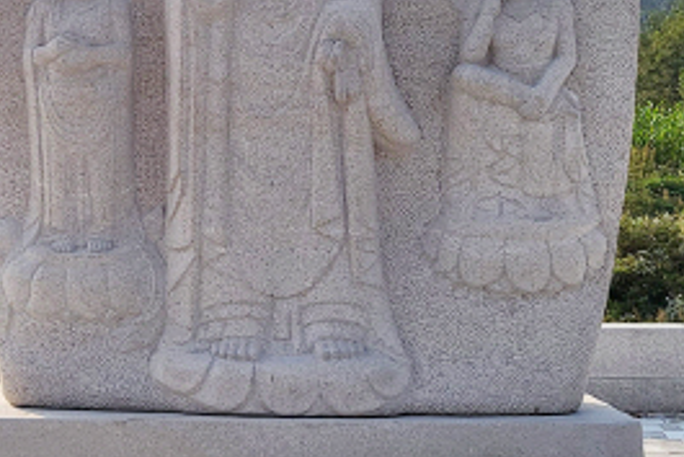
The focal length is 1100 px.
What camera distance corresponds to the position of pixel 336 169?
4.11 metres

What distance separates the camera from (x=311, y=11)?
4.06 metres

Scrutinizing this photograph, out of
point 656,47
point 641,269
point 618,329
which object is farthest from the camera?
point 656,47

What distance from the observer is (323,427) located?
13.6 feet

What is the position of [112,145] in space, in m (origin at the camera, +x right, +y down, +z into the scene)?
(-0.86, -0.31, 4.07)

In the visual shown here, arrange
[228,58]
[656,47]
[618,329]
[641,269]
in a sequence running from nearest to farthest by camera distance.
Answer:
[228,58]
[618,329]
[641,269]
[656,47]

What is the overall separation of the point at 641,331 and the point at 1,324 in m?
4.44

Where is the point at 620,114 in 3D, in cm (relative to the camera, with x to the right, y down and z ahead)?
(106, -44, 434)

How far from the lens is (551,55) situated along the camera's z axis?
13.8 ft

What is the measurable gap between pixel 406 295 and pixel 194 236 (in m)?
0.85

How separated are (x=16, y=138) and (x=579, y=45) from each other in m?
2.19

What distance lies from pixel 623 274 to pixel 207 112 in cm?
698

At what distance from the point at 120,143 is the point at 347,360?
1.17 metres

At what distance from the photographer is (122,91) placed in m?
4.07

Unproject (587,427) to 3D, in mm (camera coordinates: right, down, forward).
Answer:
(885, 715, 4273)

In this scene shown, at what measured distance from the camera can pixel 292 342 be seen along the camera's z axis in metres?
4.19

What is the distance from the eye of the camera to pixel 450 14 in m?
4.23

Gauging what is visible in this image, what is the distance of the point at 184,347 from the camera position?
13.6 ft

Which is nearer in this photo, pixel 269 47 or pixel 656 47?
pixel 269 47

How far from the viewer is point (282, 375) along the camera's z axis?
4.14 m

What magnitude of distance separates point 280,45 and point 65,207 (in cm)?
101

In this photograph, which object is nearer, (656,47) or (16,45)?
(16,45)

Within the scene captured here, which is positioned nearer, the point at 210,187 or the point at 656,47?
the point at 210,187
